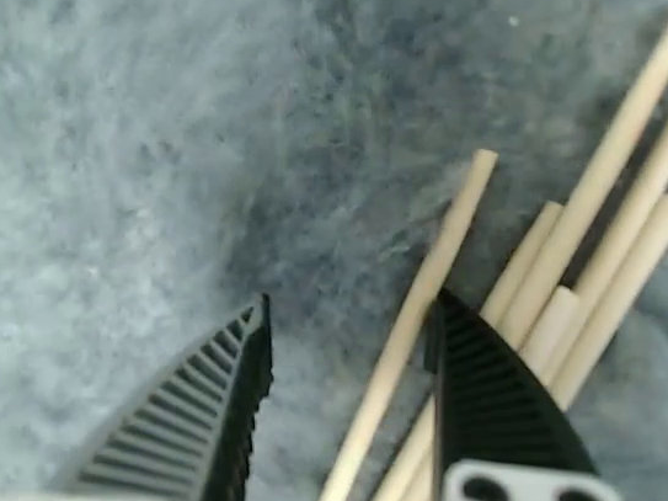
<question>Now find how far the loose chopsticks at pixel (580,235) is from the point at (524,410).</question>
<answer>Roughly 4.1 cm</answer>
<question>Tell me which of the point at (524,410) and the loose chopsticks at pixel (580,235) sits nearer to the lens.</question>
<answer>The point at (524,410)</answer>
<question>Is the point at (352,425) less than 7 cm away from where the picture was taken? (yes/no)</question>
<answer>No</answer>
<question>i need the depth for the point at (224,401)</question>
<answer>Roughly 9.6 cm</answer>
